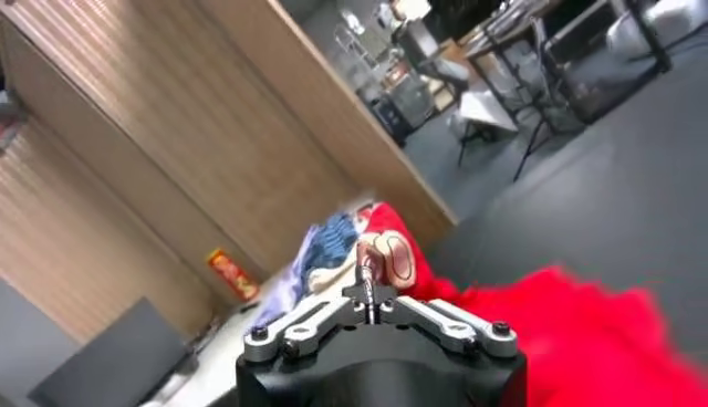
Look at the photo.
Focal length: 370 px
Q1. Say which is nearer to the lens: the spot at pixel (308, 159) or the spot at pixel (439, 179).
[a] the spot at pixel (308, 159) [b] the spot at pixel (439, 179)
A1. [a] the spot at pixel (308, 159)

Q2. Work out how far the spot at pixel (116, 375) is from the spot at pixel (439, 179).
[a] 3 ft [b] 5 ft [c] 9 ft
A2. [c] 9 ft

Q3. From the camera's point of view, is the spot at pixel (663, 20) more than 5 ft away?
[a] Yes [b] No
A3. [a] Yes

